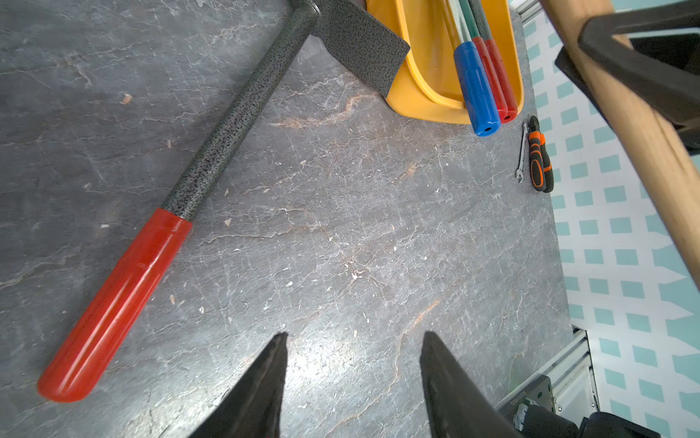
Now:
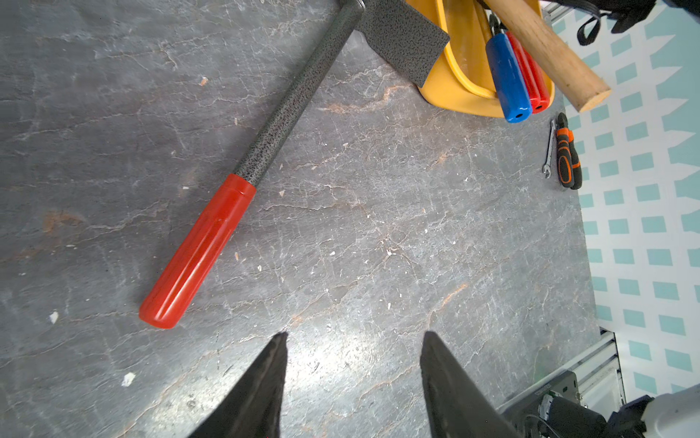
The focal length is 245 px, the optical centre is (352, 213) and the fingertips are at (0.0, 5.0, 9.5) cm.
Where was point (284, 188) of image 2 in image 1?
[230, 216]
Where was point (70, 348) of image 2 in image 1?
out of view
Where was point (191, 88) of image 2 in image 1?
[110, 107]
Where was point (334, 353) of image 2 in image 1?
[293, 394]
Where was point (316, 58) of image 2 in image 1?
[262, 69]
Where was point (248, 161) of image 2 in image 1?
[179, 193]
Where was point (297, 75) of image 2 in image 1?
[241, 88]
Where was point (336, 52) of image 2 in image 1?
[287, 61]
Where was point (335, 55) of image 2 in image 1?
[287, 64]
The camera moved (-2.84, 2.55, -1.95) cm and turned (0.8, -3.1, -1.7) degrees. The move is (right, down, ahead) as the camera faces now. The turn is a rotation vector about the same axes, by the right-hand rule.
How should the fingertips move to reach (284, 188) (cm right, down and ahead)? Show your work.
Match in image 1: (230, 216)
Lens distortion: small
Without the rotation = (230, 216) rotated by (-0.8, 3.1, 1.7) degrees = (246, 216)
Parallax in x = 246 − 284 = -38 px
Pixels from centre = 246 − 352 = -106 px
Depth = (focal length × move right − pixels from centre × move ahead) ÷ parallax = (245 × (-2.84) − (-106) × (-1.95)) ÷ (-38) = (-695.8 − 206.7) ÷ (-38) = -902.5 ÷ (-38) = 23.8 cm
Right of the camera = (x − centre x) × depth ÷ focal length = (284 − 352) × 23.8 ÷ 245 = -6.6 cm
Down from the camera = (y − centre y) × depth ÷ focal length = (188 − 213) × 23.8 ÷ 245 = -2.4 cm
From the fingertips = (right, down, depth) − fingertips = (-6.6, -2.4, 23.8) − (0.0, 5.0, 9.5) = (-6.6, -7.4, 14.3) cm
Is that point where the fingertips would close? no
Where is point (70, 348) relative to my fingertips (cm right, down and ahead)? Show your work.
Match in image 1: out of view, so can't triangulate
Estimated depth ≈ 16.0 cm
Right of the camera ≈ -18.4 cm
Down from the camera ≈ 8.3 cm
From the fingertips = (right, down, depth) − fingertips = (-18.4, 8.3, 16.0) − (0.0, 5.0, 9.5) = (-18.4, 3.3, 6.5) cm
Is that point where the fingertips would close? no
